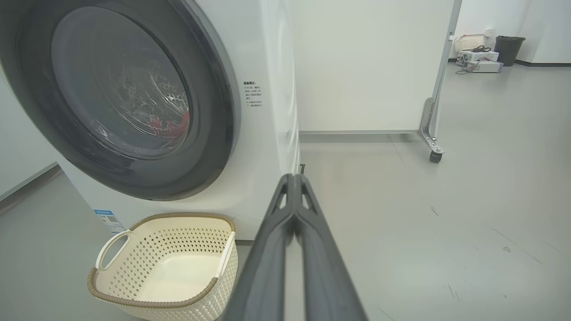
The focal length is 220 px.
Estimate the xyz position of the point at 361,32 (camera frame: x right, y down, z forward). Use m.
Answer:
(0.293, -0.574, 0.838)

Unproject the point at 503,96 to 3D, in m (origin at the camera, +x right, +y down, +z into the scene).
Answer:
(1.638, -0.637, 1.580)

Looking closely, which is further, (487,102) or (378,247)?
(487,102)

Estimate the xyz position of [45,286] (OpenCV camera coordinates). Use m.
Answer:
(-0.664, 0.294, 0.576)

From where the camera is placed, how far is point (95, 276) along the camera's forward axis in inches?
17.39

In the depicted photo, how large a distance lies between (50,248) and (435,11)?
1.562m

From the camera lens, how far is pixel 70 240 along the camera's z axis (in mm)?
717

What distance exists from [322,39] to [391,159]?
0.582 m

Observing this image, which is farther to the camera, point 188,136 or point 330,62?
point 330,62

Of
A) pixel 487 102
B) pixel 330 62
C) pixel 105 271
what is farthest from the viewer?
pixel 487 102

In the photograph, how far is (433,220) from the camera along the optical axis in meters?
0.669

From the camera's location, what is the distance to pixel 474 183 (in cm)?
78.7

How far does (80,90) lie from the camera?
0.393m

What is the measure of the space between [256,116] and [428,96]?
0.909m

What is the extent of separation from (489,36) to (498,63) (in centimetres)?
44.2

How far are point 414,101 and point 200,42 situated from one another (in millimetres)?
973

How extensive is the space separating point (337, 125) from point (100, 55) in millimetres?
918

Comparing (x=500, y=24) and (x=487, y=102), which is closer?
(x=487, y=102)

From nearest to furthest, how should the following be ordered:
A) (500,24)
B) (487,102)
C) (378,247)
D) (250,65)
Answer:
(250,65) → (378,247) → (487,102) → (500,24)

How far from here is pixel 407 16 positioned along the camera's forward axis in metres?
0.788

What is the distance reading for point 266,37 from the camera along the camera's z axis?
0.333 metres

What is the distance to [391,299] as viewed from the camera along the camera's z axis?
1.622 ft

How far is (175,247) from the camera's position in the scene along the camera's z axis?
0.625m
